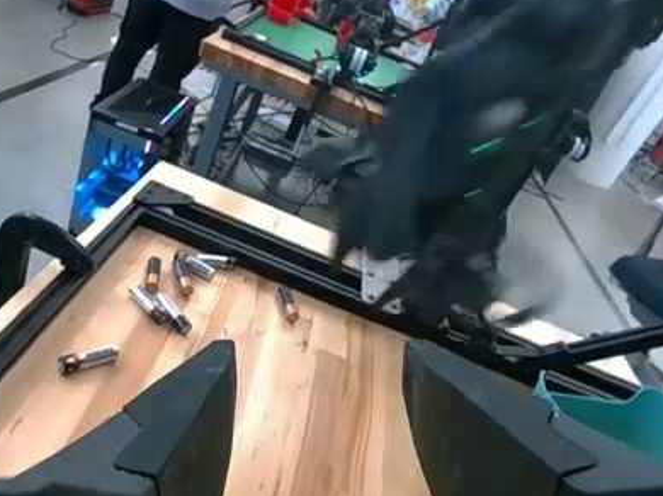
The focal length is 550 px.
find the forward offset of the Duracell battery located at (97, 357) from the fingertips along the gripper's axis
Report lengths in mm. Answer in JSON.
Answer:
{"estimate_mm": 312}
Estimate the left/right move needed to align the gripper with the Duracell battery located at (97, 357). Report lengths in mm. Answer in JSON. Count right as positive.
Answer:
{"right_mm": -162}
